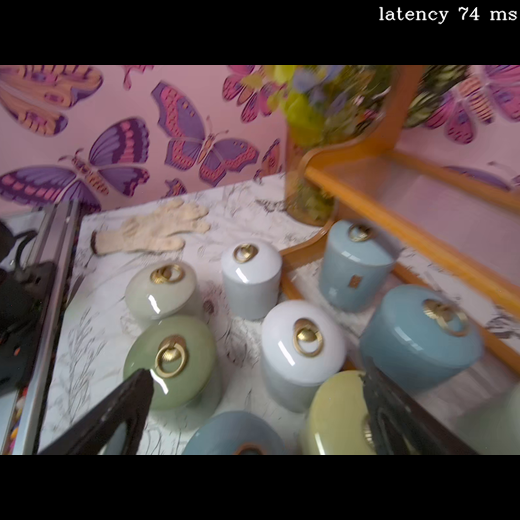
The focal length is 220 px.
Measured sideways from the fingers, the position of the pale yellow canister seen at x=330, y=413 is 5 centimeters to the right.
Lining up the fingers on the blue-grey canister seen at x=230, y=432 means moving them 2 centimeters to the left and 7 centimeters down.
